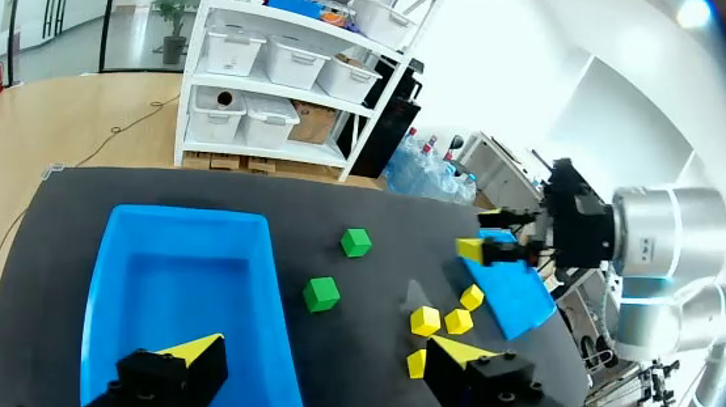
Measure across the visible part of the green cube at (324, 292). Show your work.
True size ≈ 4.0 cm
Edge pixels: (304, 299), (337, 288)
Apparent size = sqrt((337 - 304)^2 + (299 - 288)^2) = 35 px
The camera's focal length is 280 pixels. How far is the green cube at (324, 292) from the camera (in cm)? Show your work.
Depth = focal length * true size / apparent size = 280 * 4.0 / 35 = 32.0 cm
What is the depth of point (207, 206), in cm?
36.9
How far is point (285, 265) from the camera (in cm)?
35.5
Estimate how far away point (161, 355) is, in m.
0.076
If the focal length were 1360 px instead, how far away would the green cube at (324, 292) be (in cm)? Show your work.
Depth = focal length * true size / apparent size = 1360 * 4.0 / 35 = 155.4 cm
